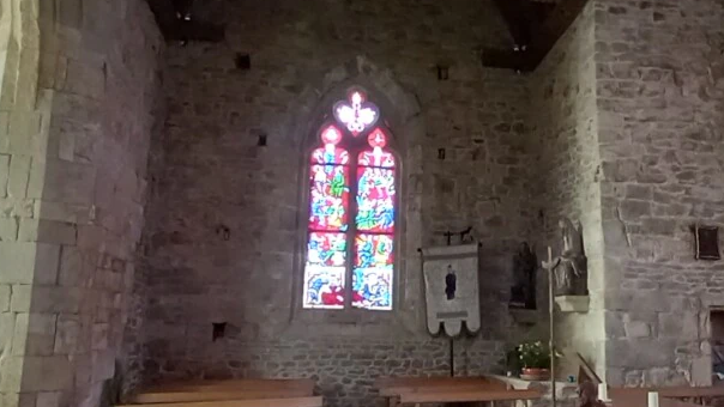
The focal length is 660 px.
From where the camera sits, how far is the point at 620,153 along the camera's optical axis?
18.6 ft

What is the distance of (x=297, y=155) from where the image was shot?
7.74 meters

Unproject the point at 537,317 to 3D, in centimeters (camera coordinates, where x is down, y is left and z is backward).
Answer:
(130, -202, -720)

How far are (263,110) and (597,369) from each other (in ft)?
15.3

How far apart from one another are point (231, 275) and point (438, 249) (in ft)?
7.40

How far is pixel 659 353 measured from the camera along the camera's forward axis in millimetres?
5365

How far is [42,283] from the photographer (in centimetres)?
501

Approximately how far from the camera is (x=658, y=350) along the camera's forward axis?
537cm

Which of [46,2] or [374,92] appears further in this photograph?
[374,92]

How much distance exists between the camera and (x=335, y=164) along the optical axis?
7845 mm

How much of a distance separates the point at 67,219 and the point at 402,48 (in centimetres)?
440

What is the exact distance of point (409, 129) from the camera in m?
7.92

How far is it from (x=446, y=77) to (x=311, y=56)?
1.63 metres

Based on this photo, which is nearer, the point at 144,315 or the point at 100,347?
the point at 100,347

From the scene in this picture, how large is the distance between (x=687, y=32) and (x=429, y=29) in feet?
10.4

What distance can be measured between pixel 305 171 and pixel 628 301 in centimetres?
392

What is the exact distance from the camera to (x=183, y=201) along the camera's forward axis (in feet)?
24.6

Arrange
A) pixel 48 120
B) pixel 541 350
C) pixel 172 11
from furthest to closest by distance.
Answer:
pixel 172 11 > pixel 541 350 > pixel 48 120

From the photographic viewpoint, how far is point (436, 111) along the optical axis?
313 inches

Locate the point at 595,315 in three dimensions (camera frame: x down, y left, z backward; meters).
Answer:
(1.00, -2.11, -5.63)

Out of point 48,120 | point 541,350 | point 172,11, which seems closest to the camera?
point 48,120

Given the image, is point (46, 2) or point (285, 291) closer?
point (46, 2)

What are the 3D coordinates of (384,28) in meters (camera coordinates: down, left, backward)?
(-2.12, -0.34, -8.13)
